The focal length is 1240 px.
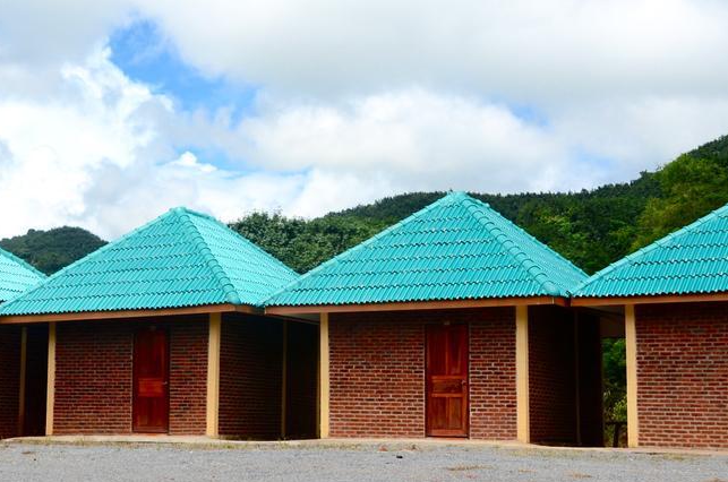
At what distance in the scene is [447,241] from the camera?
70.0ft

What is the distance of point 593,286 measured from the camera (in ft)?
63.9

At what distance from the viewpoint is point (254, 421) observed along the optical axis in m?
22.7

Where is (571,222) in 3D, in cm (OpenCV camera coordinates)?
(771, -69, 4781)

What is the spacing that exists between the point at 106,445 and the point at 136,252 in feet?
17.4

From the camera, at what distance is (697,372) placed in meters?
18.9

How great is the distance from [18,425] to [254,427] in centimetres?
496

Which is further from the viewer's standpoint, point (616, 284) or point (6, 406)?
point (6, 406)

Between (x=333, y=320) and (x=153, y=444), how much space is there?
12.2ft

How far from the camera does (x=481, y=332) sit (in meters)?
20.1

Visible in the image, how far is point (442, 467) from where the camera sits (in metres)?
13.8

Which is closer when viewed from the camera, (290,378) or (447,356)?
(447,356)

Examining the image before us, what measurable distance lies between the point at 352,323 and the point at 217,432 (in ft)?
9.84

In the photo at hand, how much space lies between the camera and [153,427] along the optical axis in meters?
21.7

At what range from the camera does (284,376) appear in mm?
23939

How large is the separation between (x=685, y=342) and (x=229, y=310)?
7.29 meters

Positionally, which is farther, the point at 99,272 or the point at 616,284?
the point at 99,272

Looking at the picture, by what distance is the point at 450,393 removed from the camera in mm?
20106

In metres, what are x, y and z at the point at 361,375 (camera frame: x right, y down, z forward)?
(-0.05, 2.23, 20.74)

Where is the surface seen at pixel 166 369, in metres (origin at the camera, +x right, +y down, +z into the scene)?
(-3.49, 2.29, 21.84)

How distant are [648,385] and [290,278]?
8924 millimetres
